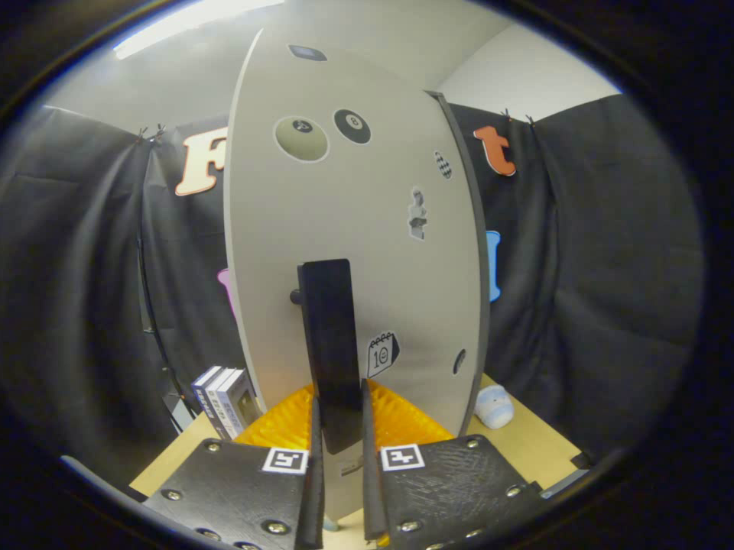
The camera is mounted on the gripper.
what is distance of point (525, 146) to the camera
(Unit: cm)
84.5 cm
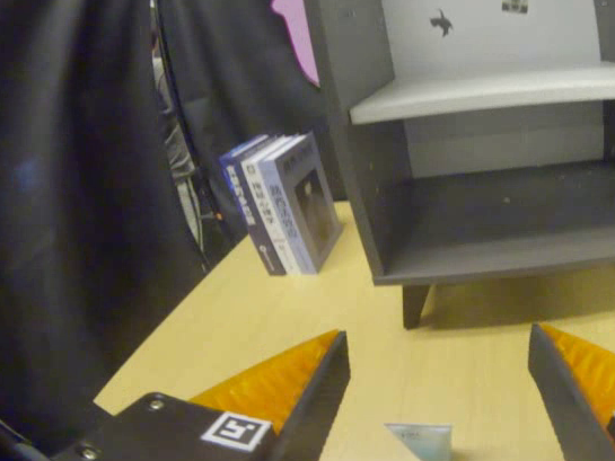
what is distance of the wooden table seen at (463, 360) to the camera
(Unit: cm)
40.3 cm
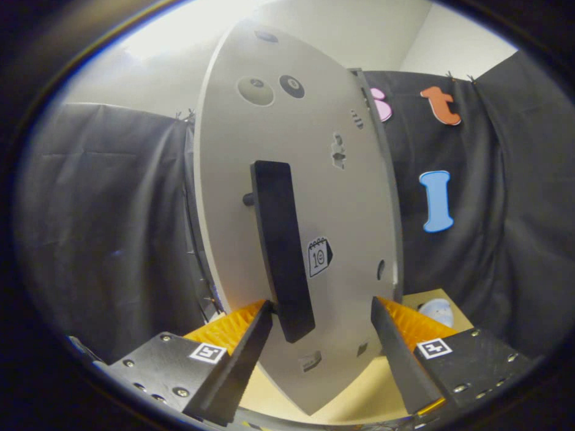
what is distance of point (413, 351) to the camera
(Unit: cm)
6.1 cm
